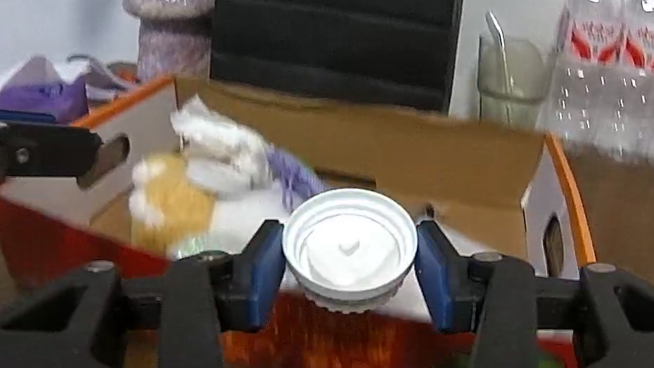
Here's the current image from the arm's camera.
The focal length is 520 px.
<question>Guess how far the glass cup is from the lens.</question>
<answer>21.0 inches</answer>
